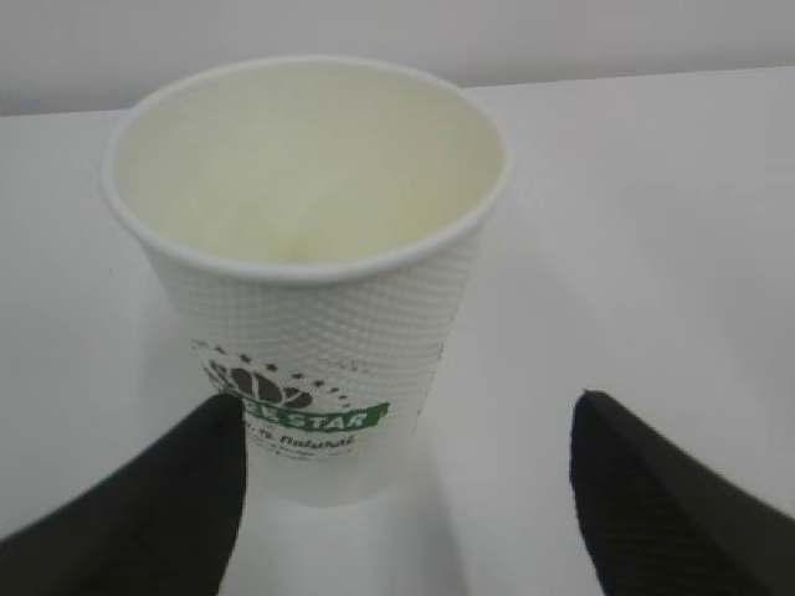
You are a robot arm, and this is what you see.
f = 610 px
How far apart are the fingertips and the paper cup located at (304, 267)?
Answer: about 0.040 m
